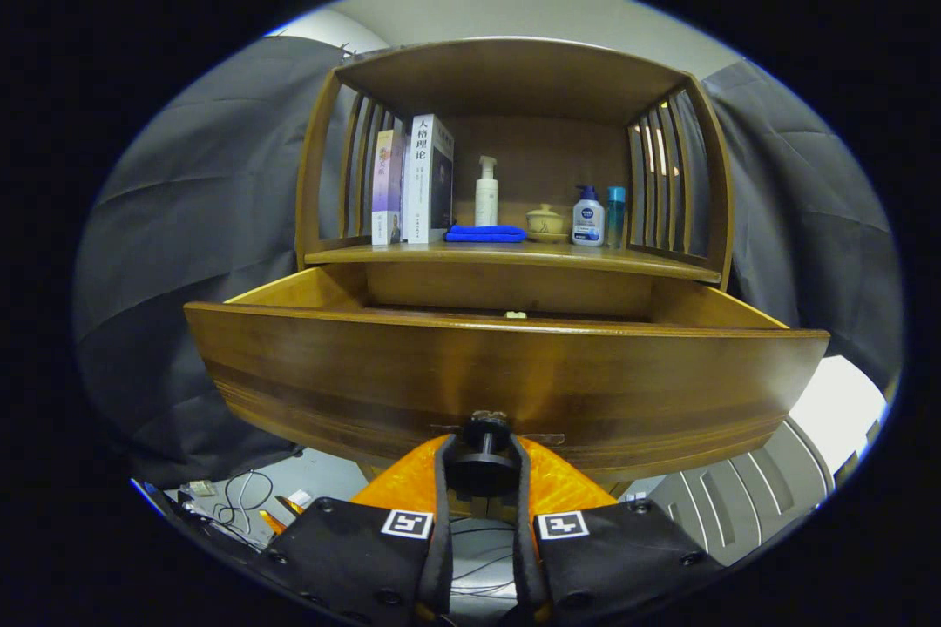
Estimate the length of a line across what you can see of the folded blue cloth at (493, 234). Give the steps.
Actual size ~ 13.4 cm
Endpoints: (445, 234), (526, 234)
Apparent size = 526 - 445 = 81 px
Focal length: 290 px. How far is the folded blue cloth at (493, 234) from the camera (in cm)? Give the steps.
Depth = focal length * actual size / apparent size = 290 * 13.4 / 81 = 48.0 cm
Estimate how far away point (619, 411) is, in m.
0.13
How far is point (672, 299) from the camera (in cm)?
34.0
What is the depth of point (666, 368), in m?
0.12
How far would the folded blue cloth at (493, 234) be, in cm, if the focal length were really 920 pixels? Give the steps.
Depth = focal length * actual size / apparent size = 920 * 13.4 / 81 = 152.2 cm
